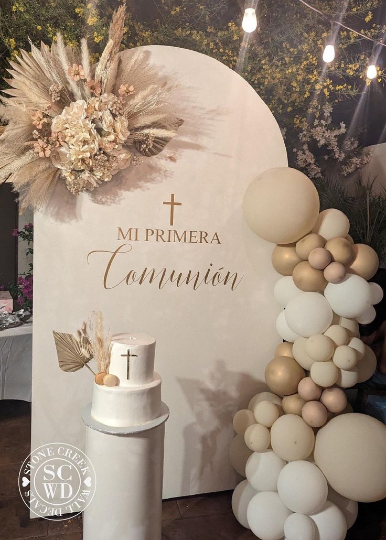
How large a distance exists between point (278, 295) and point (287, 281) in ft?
0.30

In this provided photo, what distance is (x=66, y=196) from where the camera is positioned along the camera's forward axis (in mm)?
2008

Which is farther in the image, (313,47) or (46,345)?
(313,47)

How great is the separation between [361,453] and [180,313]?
3.43ft

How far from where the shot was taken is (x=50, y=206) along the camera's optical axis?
1.99 meters

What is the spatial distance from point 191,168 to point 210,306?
73cm

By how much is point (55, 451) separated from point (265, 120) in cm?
203

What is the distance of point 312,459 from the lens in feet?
6.58

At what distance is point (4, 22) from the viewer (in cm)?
292

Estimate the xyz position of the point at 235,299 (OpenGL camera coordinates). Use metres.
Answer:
(0.23, -0.16, -2.29)

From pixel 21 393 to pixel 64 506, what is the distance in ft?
5.01

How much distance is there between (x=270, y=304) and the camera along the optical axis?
2.35 m

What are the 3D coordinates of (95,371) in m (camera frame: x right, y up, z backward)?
(-0.49, -0.52, -2.14)

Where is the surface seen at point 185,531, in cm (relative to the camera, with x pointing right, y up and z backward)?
(-4, -130, -209)

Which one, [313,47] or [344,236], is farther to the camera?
[313,47]

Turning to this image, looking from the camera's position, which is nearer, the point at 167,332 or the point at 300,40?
the point at 167,332

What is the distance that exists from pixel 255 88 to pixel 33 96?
2147 mm

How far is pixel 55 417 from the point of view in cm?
212

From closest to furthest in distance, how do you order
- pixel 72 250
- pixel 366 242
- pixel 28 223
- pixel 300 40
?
pixel 72 250 < pixel 366 242 < pixel 300 40 < pixel 28 223

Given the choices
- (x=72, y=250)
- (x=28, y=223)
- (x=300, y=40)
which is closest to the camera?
(x=72, y=250)

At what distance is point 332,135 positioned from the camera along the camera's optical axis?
349 cm

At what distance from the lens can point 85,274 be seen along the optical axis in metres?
2.07

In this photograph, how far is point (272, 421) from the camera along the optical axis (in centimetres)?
204
